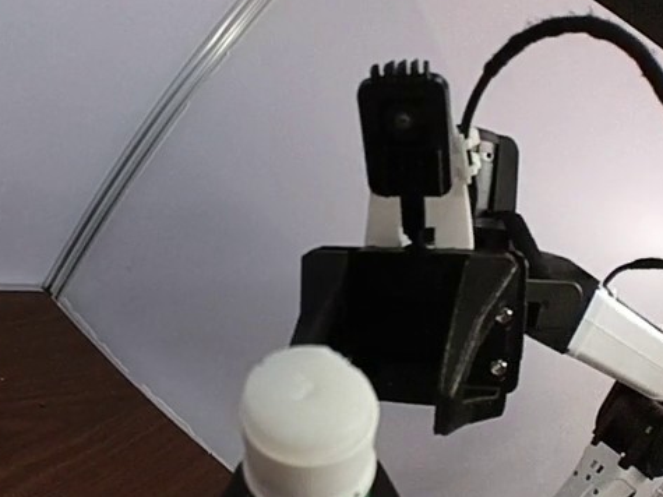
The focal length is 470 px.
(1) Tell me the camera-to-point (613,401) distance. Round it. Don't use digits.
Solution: Forty centimetres.
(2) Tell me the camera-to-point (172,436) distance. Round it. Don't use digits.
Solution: Fifty-nine centimetres.
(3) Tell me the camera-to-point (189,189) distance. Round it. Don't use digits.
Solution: Seventy-three centimetres.
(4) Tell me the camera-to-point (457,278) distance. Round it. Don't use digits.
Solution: Nineteen centimetres.
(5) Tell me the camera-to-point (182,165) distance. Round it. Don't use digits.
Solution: Seventy-three centimetres.
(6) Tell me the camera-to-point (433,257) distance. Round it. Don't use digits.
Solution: Nineteen centimetres.
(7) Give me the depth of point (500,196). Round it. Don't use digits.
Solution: Twenty-seven centimetres.
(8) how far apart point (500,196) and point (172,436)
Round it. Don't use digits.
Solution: Fifty-three centimetres.
